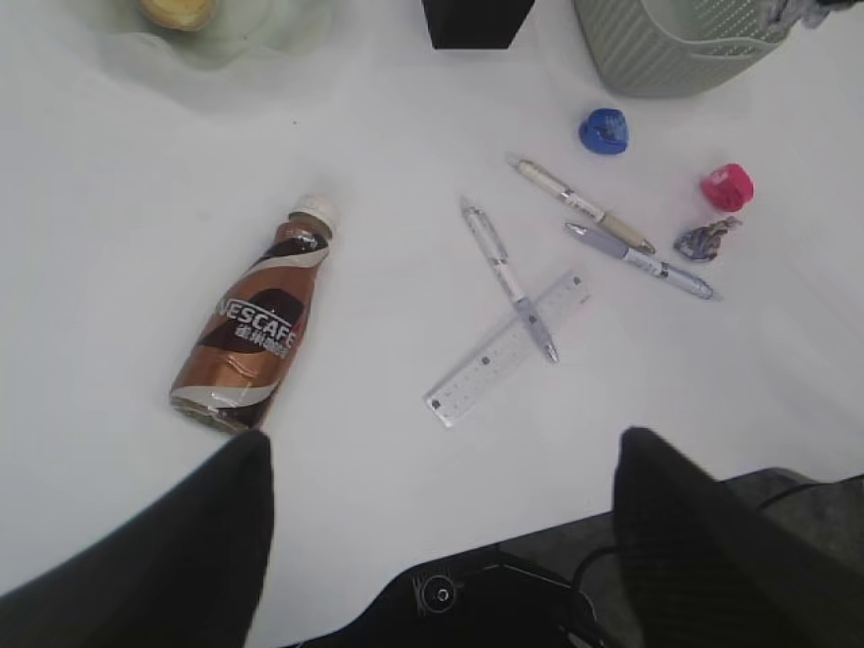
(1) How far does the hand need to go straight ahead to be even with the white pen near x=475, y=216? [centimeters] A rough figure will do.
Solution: To be level with the white pen near x=475, y=216, the gripper must still advance 41 cm.
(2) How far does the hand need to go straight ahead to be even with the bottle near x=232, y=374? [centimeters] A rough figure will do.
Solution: To be level with the bottle near x=232, y=374, the gripper must still advance 24 cm.
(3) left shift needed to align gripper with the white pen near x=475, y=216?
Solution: No
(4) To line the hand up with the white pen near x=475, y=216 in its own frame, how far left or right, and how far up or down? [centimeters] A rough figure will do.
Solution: The sideways and vertical offset from the gripper's axis to the white pen near x=475, y=216 is 3 cm to the right and 5 cm down.
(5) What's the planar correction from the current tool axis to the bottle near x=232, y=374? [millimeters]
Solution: To line the gripper up with the bottle near x=232, y=374 in its own frame, it should move 121 mm to the left and 106 mm down.
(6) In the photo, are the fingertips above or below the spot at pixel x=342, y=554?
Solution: The fingertips appear above the spot at pixel x=342, y=554 in the photo.
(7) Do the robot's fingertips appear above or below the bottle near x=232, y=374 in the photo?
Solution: In the photo, the robot's fingertips are below the bottle near x=232, y=374.
